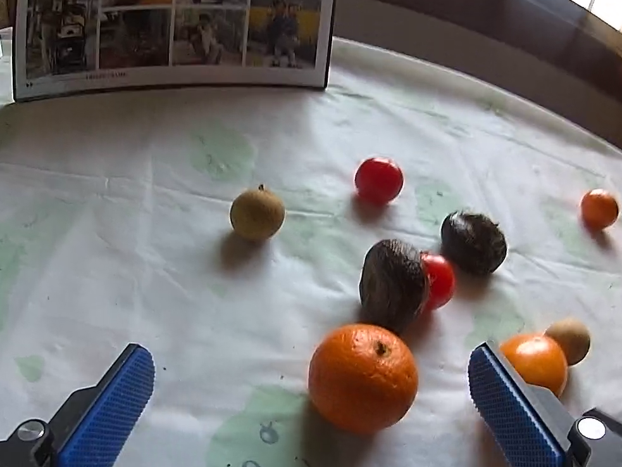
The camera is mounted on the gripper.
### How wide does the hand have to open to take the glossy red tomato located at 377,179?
Around 2.9 centimetres

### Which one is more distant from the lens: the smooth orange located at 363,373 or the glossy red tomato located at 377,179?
The glossy red tomato

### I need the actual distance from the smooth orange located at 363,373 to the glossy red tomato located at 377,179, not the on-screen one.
Around 13.7 centimetres

